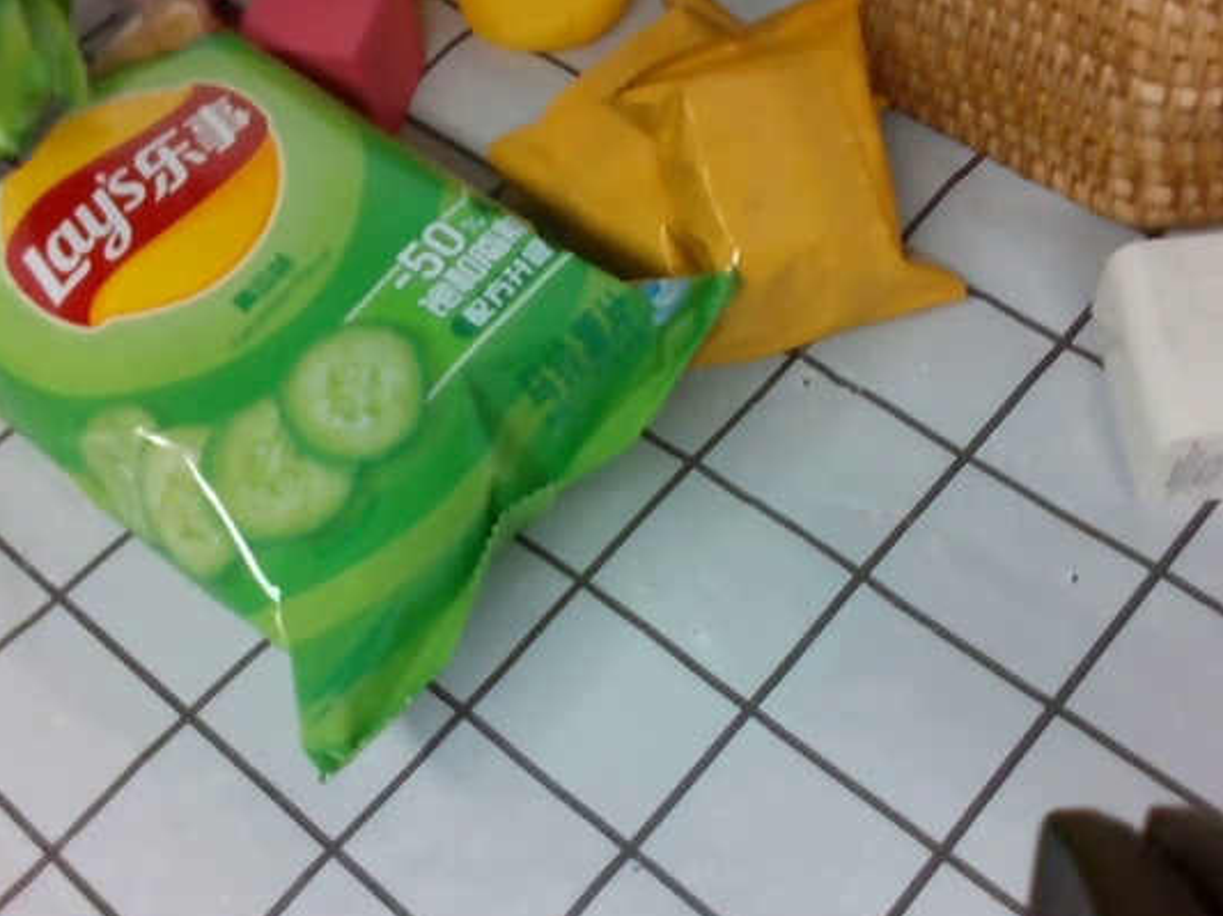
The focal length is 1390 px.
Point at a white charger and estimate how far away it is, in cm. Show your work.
Pixel: (1214, 350)
Opposite edges: (1204, 235), (1204, 499)
Size in pixels = 499 - 235 = 264 px
Real size ≈ 5.8 cm
Depth = focal length × real size / size in pixels = 1390 × 5.8 / 264 = 30.5 cm
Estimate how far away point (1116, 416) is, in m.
0.321
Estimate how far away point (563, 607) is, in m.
0.315
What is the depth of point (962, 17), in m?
0.339
